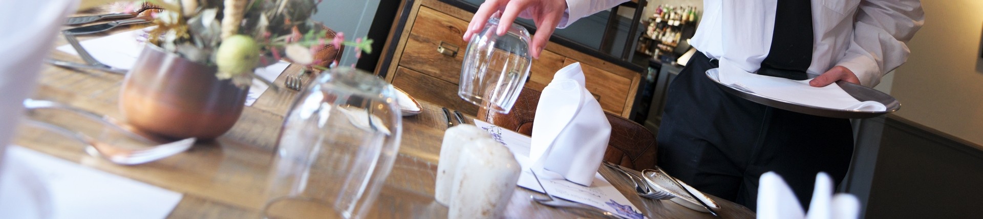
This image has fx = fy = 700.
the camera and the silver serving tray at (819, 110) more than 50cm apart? Yes
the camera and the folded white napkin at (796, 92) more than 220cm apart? No
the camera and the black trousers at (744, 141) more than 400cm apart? No
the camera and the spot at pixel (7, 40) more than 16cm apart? Yes
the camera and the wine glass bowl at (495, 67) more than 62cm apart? Yes
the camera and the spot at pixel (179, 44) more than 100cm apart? No
